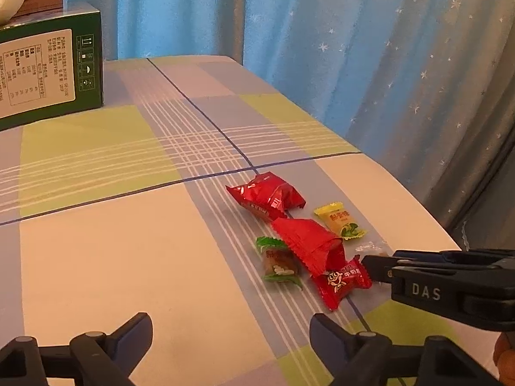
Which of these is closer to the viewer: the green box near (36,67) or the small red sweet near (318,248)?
The small red sweet
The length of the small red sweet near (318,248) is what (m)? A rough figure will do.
Approximately 0.05 metres
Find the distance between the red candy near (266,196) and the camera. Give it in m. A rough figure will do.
Approximately 0.24 metres
